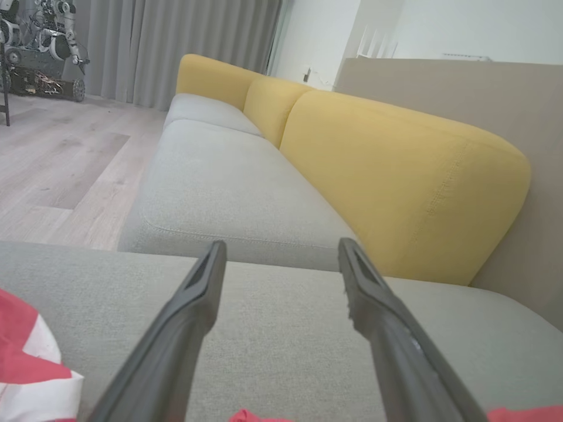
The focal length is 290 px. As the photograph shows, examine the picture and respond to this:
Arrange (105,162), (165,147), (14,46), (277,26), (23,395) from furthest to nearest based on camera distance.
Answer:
(277,26), (14,46), (105,162), (165,147), (23,395)

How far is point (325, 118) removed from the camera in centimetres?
115.6

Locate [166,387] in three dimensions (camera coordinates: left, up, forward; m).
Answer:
(0.023, -0.036, 0.056)

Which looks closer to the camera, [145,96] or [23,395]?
[23,395]

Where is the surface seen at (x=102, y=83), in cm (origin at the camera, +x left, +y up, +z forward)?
(191.1, 136.8, 305.7)

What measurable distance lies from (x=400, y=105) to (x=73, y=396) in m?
1.368

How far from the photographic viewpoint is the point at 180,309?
7.3 centimetres

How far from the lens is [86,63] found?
2.637m

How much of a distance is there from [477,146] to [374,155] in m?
0.264

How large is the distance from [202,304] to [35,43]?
11.739 ft

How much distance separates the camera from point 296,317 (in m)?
0.354

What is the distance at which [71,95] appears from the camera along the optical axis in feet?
8.518

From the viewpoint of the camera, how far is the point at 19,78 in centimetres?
229.9

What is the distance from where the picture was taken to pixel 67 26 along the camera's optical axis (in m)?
2.478

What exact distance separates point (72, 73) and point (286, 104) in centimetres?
231.0

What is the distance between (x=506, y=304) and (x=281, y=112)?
1.399m

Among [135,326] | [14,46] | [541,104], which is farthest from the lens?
[14,46]

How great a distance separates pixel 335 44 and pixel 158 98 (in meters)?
2.257

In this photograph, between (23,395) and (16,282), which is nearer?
(23,395)

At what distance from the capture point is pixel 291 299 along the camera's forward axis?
38.9 centimetres

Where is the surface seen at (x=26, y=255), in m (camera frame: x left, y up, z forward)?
(0.318, -0.056, 0.342)

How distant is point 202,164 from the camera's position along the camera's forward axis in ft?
2.778

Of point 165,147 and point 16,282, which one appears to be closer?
point 16,282
